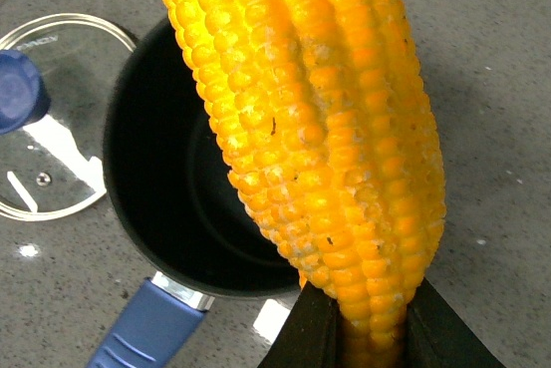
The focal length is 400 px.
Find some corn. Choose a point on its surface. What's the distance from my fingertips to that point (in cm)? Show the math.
Where the fingertips would meet: pixel (350, 263), depth ≈ 10.0 cm
Corn: pixel (291, 25), depth ≈ 6.7 cm
Ahead = object depth − fingertip depth = 6.7 − 10.0 = -3.3 cm
Right of the fingertips ≈ -1.3 cm
Down from the fingertips ≈ -4.8 cm
Straight-line distance = √(ahead² + right² + down²) = √((-3.3)² + (-1.3)² + (-4.8)²) = 6.0 cm
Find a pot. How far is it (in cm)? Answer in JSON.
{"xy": [177, 206], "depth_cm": 26.3}
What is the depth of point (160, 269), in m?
0.19
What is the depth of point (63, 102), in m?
0.32
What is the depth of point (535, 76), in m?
0.27
